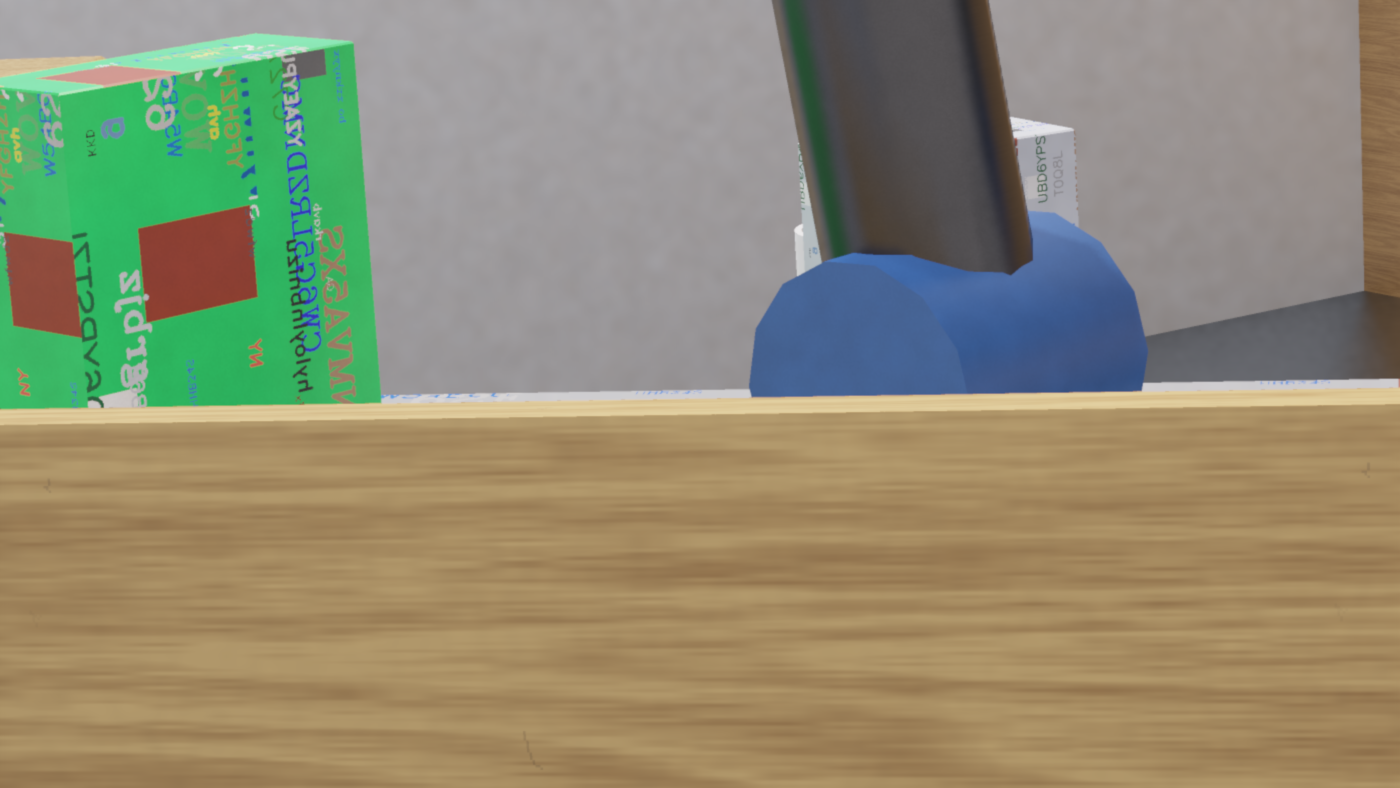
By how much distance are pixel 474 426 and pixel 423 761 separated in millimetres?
104

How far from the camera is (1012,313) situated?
1.43 meters

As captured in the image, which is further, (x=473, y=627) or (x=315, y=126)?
(x=315, y=126)

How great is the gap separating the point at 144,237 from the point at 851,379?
0.29 meters

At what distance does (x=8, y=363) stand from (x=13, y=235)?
54 millimetres

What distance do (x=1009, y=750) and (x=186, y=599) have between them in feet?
0.81

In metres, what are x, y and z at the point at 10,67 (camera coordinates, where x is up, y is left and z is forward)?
(0.281, 0.594, 3.325)

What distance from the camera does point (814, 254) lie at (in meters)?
1.68

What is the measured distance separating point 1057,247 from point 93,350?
1.224 ft

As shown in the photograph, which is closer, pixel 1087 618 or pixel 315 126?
pixel 1087 618

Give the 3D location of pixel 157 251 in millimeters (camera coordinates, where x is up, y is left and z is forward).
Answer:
(56, 212, 1508)

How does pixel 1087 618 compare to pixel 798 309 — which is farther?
pixel 798 309

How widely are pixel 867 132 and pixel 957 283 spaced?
6.6 centimetres

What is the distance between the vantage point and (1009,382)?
1.42 meters

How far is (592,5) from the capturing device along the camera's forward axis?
503.8cm

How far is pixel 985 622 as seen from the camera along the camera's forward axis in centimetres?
110.2

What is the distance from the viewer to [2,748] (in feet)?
3.83

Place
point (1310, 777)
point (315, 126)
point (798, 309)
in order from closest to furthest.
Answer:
point (1310, 777) < point (798, 309) < point (315, 126)

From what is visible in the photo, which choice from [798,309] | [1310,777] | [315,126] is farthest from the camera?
[315,126]

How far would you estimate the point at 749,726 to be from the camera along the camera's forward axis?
3.680ft

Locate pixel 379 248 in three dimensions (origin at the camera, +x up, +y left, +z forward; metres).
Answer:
(0.185, 0.408, 4.919)

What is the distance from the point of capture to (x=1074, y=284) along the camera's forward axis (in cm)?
146.4

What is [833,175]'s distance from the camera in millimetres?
1444
